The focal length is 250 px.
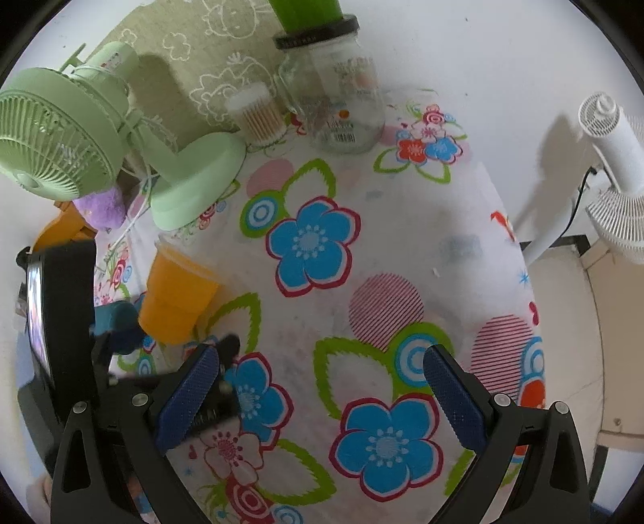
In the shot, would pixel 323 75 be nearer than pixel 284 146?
Yes

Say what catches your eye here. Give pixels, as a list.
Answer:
- white floor fan (612, 169)

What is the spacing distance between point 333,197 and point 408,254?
0.290ft

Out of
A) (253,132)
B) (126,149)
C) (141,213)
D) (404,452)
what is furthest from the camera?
(141,213)

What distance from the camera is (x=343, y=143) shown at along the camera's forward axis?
0.707ft

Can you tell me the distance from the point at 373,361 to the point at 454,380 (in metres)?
0.09

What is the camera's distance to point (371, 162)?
224 millimetres

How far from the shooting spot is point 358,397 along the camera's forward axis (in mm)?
154

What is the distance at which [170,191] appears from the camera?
0.28 metres

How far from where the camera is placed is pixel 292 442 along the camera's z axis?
153mm

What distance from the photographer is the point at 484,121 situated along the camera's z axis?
296mm

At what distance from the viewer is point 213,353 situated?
0.10m

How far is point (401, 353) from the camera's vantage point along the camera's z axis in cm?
15.7

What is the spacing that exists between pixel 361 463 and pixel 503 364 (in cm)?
12.1

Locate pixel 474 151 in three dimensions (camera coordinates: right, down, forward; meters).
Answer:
(0.159, -0.128, 0.196)

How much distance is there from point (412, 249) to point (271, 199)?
14.8 cm

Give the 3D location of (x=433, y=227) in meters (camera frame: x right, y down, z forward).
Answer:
(0.091, -0.038, 0.182)

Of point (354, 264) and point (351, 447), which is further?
point (354, 264)
